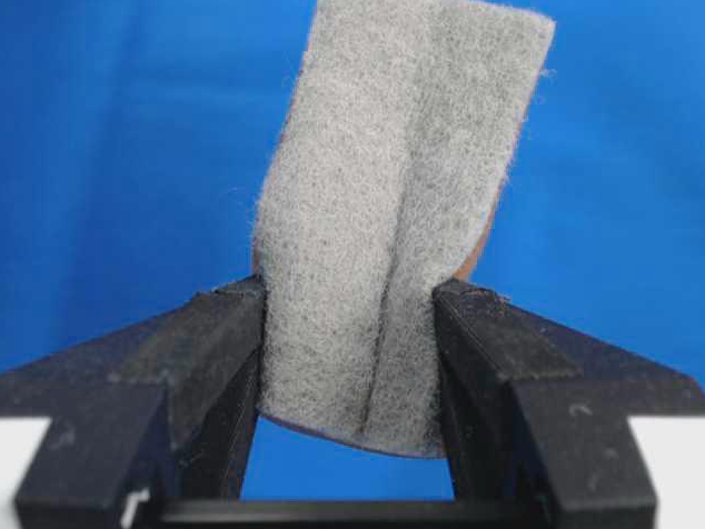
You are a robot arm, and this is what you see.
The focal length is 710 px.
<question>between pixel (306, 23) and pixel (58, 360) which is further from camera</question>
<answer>pixel (306, 23)</answer>
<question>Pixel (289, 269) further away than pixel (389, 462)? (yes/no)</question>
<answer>no</answer>
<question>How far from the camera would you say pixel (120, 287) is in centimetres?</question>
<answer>25.3 cm</answer>
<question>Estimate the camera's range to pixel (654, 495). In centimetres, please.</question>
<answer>7.3 cm</answer>
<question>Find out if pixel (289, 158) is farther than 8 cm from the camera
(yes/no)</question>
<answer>yes</answer>
